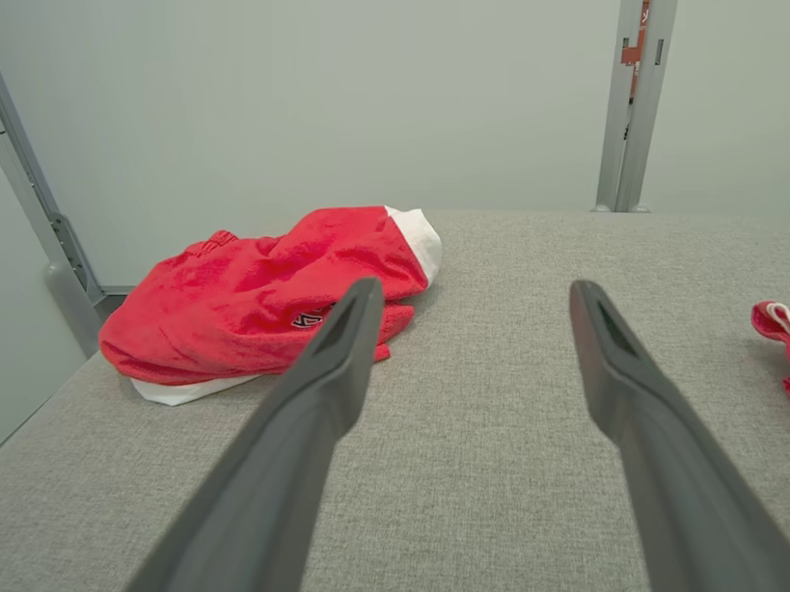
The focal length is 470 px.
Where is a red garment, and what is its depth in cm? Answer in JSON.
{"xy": [223, 311], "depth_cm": 25.9}
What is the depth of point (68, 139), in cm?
76.8
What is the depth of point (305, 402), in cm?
7.4
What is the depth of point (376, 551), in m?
0.197
